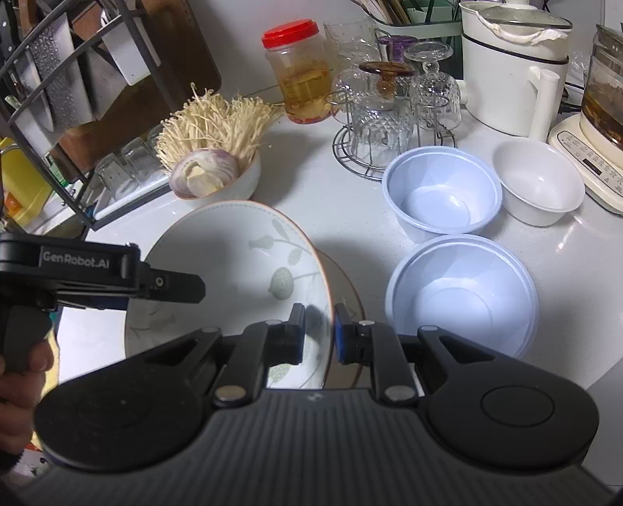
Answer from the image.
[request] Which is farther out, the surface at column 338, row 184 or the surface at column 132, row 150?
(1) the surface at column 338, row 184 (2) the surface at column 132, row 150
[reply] (2) the surface at column 132, row 150
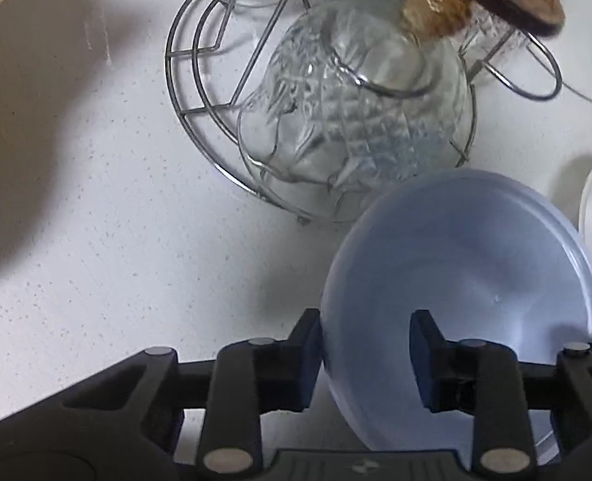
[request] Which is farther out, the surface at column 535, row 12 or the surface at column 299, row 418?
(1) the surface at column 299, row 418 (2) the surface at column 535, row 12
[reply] (1) the surface at column 299, row 418
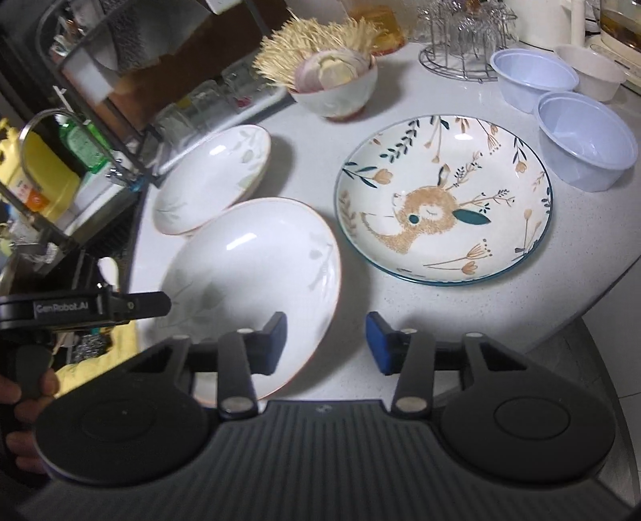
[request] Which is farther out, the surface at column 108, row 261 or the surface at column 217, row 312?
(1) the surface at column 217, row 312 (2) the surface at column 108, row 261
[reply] (2) the surface at column 108, row 261
